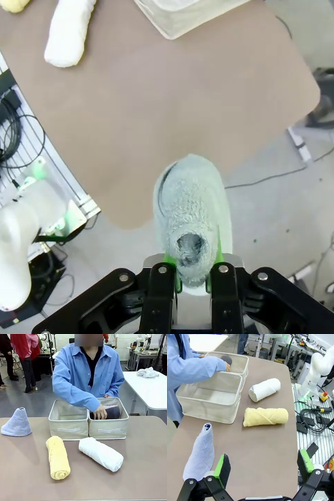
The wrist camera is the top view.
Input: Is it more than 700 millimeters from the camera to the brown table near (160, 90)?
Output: no
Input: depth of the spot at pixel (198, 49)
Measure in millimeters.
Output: 506 millimeters
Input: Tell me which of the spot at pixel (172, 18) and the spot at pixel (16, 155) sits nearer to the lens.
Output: the spot at pixel (172, 18)
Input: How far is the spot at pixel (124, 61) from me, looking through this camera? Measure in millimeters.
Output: 513 millimeters
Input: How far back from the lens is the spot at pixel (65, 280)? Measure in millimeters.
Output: 1640 millimeters
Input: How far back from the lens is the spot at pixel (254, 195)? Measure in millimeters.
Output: 1530 millimeters
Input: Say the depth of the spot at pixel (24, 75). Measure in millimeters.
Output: 516 millimeters
